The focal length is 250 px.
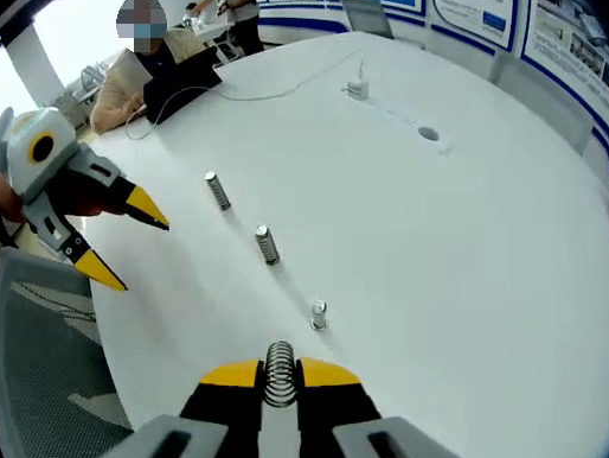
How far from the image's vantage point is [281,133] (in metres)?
0.401

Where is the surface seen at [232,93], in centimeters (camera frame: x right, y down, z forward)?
(-16.6, -33.4, 52.6)

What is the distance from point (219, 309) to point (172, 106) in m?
0.535

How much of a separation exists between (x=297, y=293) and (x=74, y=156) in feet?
0.863

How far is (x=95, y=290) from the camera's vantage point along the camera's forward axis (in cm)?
25.8

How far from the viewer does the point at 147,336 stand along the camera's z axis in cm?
22.3

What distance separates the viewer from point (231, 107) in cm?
48.2

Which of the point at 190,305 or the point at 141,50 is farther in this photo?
the point at 141,50

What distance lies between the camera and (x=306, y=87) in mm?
501

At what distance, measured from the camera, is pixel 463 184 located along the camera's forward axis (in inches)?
12.31

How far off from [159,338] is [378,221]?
0.286 metres

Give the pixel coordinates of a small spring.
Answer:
(279,373)

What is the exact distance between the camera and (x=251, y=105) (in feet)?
1.556

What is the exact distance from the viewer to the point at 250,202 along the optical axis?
12.54 inches

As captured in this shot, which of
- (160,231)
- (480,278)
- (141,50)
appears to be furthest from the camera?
(141,50)

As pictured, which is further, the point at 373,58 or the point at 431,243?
the point at 373,58

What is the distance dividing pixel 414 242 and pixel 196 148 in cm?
38.3

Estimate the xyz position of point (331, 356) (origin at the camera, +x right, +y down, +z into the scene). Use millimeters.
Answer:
(27, 117, 208)
